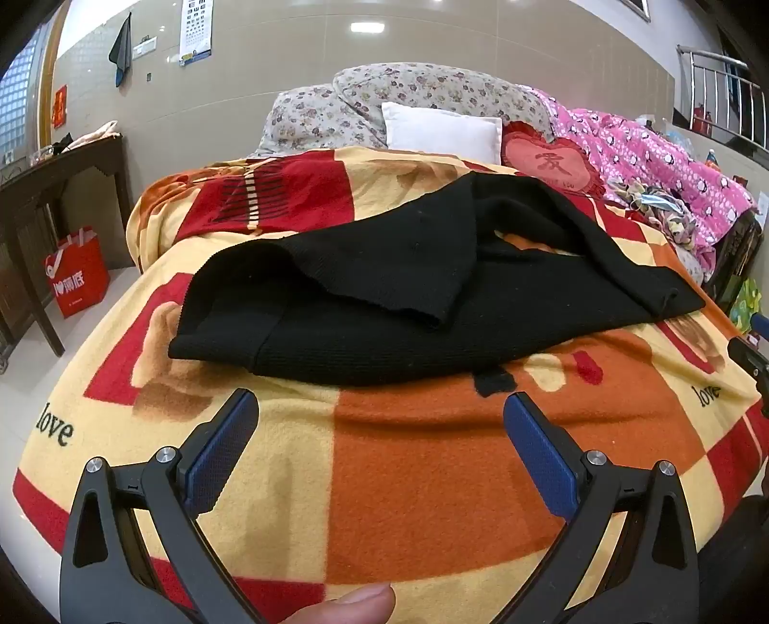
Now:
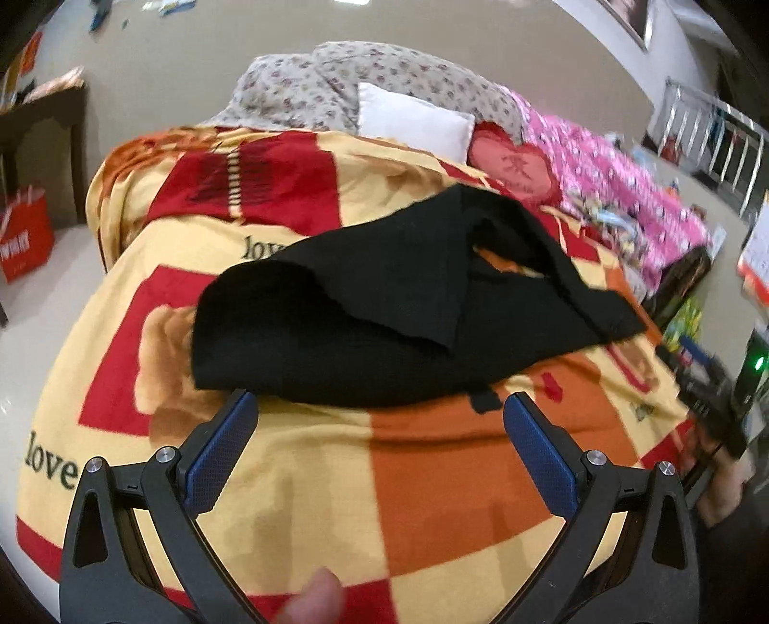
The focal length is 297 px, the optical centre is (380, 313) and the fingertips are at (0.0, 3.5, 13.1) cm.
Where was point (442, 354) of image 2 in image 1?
[444, 331]
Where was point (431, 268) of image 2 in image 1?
[432, 247]
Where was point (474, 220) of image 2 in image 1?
[489, 205]
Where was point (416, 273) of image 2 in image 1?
[414, 253]
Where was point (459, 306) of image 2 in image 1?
[460, 283]
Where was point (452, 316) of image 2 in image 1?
[450, 288]
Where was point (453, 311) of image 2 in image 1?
[451, 283]
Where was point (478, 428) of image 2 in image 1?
[480, 414]
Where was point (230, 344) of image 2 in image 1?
[216, 325]
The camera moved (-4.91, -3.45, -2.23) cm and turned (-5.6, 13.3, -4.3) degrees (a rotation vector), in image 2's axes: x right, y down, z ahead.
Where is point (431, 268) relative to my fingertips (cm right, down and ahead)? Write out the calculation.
Same point in image 1: (432, 247)
Lens distortion: small
Without the rotation = (432, 247) rotated by (5.6, -13.3, 4.3) degrees = (369, 219)
Disparity in x = 369 - 431 = -62 px
Pixels from centre = 369 - 380 = -11 px
Depth = (focal length * move right - pixels from centre * move ahead) / disparity = (297 * (-4.91) - (-11) * (-2.23)) / (-62) = (-1458.27 - 24.53) / (-62) = -1482.8 / (-62) = 23.9 cm
Right of the camera: about 4.2 cm
Down from the camera: about -3.8 cm
From the fingertips = (right, down, depth) - fingertips = (4.2, -3.8, 23.9) - (0.0, 3.5, 13.1) = (4.2, -7.3, 10.8) cm
Between the fingers? no
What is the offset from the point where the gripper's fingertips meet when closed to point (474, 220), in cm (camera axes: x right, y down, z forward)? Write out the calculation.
Same point in image 1: (489, 205)
Lens distortion: too large to triangulate
Depth: about 31.6 cm
Right of the camera: about 10.7 cm
Down from the camera: about -10.7 cm
From the fingertips = (right, down, depth) - fingertips = (10.7, -10.7, 31.6) - (0.0, 3.5, 13.1) = (10.7, -14.2, 18.5) cm
Between the fingers? no
